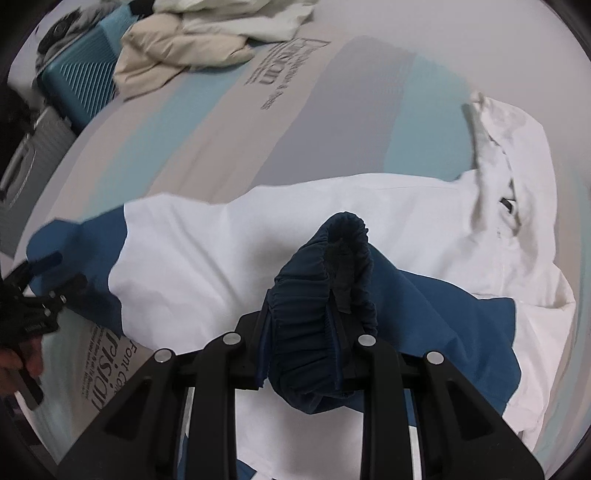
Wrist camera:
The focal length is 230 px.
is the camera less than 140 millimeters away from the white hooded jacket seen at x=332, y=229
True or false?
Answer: true
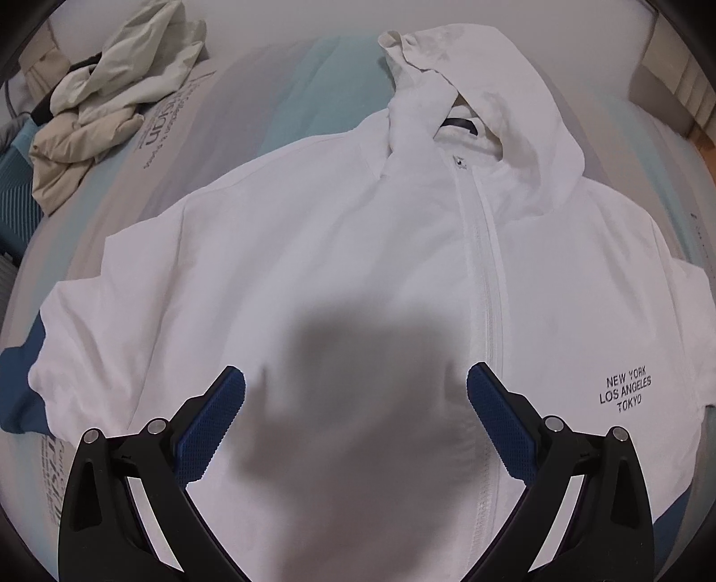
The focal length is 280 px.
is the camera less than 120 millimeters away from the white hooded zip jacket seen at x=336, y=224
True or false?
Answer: false
